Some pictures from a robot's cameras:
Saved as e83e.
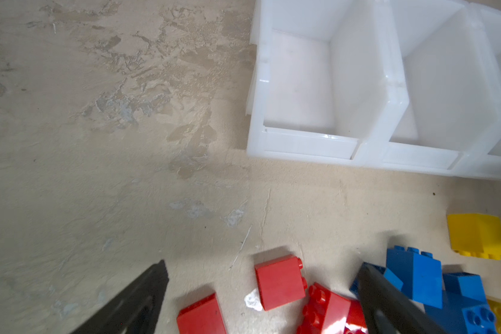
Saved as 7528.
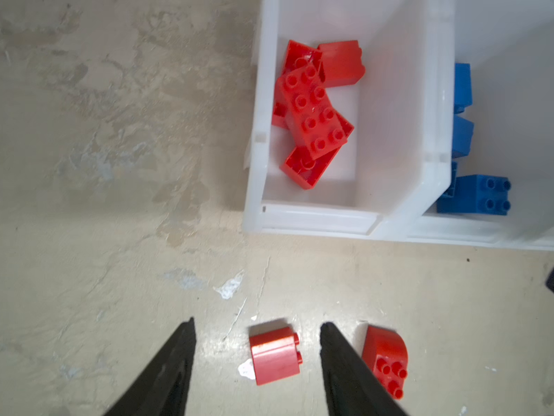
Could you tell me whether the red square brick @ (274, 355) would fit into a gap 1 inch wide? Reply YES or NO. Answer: NO
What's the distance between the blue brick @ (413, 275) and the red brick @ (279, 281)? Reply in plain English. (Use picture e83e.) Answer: I'd say 4.9 inches.
